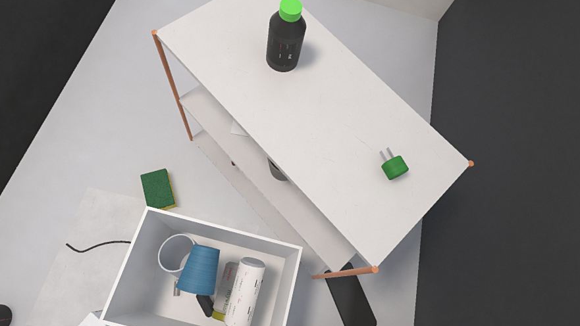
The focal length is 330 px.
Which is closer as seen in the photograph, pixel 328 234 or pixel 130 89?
pixel 328 234

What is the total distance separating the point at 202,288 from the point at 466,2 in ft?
3.499

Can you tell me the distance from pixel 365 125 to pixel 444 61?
69.4 cm

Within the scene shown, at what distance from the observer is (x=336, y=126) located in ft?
1.654

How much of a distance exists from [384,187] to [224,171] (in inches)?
19.66

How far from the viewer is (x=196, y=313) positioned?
0.751 metres

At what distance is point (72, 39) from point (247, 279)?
3.111 ft

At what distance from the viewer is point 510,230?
0.581 meters

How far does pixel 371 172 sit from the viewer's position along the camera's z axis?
485 millimetres

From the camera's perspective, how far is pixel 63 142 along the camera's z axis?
2.794 ft

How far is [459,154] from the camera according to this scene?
51.6cm

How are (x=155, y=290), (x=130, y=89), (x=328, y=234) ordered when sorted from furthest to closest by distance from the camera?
(x=130, y=89), (x=155, y=290), (x=328, y=234)

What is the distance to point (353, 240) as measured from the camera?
1.463ft

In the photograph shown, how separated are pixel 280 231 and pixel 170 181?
30.5 centimetres

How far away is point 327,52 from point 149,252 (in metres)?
0.529

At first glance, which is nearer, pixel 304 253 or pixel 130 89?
pixel 304 253

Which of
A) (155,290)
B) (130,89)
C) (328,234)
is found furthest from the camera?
(130,89)

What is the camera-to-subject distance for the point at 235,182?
864 millimetres

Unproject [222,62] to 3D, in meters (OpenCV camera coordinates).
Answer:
(-0.106, -0.158, 0.517)

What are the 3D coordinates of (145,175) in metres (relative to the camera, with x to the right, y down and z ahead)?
(-0.357, 0.030, 0.812)

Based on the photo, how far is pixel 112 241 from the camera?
0.780m

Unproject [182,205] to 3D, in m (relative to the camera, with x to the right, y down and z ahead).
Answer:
(-0.272, 0.108, 0.836)

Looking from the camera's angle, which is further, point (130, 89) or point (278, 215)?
point (130, 89)
